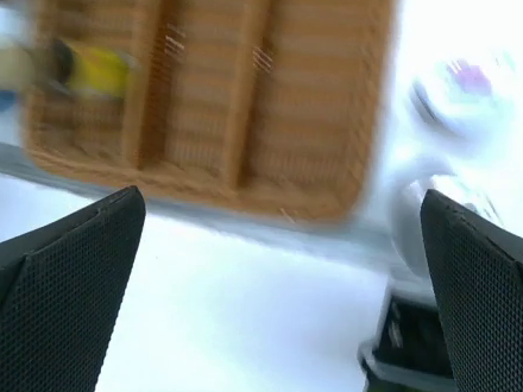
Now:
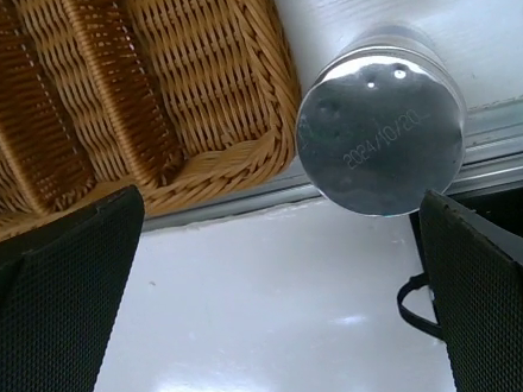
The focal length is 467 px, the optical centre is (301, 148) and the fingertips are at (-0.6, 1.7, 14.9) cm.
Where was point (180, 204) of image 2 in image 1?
[238, 209]
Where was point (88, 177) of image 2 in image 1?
[159, 153]
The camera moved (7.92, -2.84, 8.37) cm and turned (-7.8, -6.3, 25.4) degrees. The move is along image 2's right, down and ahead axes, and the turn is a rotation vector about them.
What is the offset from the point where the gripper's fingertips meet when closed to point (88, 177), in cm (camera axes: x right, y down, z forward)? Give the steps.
In image 1: (159, 153)
Lens distortion: small
Corrected for the turn = (159, 153) rotated by (7.8, 6.3, -25.4) degrees = (214, 140)
Parallax in x = 214 - 88 = 126 px
Pixels from centre = 214 - 301 = -87 px
Depth = (focal length * move right - pixels from centre * move ahead) / parallax = (467 * 7.92 - (-87) * 8.37) / 126 = (3698.64 - (-728.19)) / 126 = 4426.83 / 126 = 35.1 cm
Right of the camera = (x - centre x) * depth / focal length = (88 - 301) * 35.1 / 467 = -16.0 cm
Down from the camera = (y - centre y) * depth / focal length = (177 - 148) * 35.1 / 467 = 2.2 cm
From the fingertips = (right, down, depth) - fingertips = (-16.0, 2.2, 35.1) - (-0.6, 1.7, 14.9) = (-15.4, 0.5, 20.2) cm
Between the fingers? no
